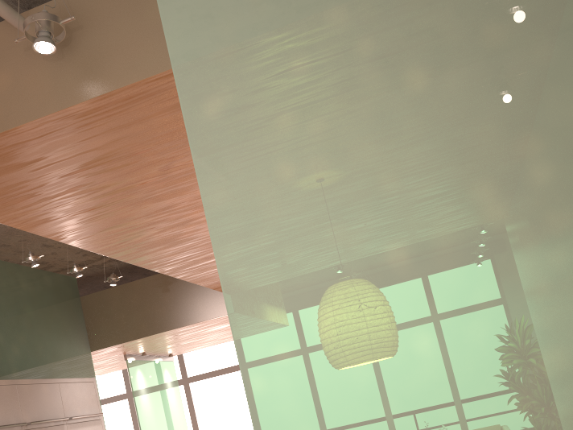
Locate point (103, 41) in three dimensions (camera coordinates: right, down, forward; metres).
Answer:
(-0.63, -0.59, 2.53)

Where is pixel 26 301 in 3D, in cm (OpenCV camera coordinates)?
(-229, 75, 615)

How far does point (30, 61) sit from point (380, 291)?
6.42 feet

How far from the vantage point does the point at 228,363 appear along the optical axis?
1111cm

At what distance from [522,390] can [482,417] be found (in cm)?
7

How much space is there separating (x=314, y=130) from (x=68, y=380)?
5.11m

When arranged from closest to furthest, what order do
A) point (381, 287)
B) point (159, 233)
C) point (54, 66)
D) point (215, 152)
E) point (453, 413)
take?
point (453, 413) < point (381, 287) < point (215, 152) < point (54, 66) < point (159, 233)

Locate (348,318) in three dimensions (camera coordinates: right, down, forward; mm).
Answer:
(93, 156, 1069)

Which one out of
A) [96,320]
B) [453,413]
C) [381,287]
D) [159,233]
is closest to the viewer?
[453,413]

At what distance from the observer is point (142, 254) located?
457 centimetres

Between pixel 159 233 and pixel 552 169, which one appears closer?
pixel 552 169

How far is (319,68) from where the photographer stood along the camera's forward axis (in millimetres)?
1163

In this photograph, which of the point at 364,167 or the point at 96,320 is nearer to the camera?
the point at 364,167

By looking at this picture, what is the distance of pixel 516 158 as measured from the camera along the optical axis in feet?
3.47

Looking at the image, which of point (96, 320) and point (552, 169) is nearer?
point (552, 169)

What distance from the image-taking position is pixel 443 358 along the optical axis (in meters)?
1.02

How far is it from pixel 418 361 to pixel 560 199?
1.00 ft

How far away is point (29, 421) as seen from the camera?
500cm

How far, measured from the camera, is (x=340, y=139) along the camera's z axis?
1.13 metres

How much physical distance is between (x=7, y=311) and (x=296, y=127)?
5331mm

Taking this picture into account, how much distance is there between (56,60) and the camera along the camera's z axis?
2559mm

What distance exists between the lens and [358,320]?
106 cm

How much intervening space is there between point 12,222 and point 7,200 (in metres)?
0.30
